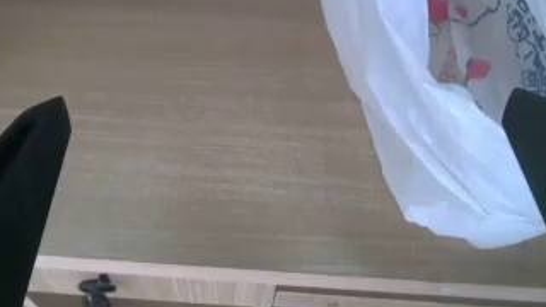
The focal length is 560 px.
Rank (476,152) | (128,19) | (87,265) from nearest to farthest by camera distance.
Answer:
1. (476,152)
2. (87,265)
3. (128,19)

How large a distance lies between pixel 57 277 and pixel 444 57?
0.40 m

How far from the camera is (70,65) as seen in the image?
489 millimetres

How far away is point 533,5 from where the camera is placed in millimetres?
452

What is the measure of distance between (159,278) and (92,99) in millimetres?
161

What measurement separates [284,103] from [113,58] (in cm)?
16.0

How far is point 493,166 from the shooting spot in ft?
1.10

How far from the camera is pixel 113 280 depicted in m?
0.45

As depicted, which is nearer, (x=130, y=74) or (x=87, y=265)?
(x=87, y=265)

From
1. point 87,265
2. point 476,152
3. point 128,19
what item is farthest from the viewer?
point 128,19

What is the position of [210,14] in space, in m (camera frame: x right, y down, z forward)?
(-0.062, -0.134, 0.537)

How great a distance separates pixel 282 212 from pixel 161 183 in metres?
0.10

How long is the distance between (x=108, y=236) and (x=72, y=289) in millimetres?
93

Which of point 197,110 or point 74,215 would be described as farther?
point 197,110

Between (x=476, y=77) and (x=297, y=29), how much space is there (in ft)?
0.55

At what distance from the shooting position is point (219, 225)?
1.378 feet

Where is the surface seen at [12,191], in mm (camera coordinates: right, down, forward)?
(-45, 7, 93)

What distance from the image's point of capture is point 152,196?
42.7 centimetres

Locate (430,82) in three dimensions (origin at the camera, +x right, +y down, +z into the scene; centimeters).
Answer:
(9.3, -4.2, 34.3)

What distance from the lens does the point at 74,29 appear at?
512 mm

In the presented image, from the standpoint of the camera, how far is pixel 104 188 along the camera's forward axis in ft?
1.41

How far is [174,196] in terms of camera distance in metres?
0.43

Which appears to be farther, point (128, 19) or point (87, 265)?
point (128, 19)
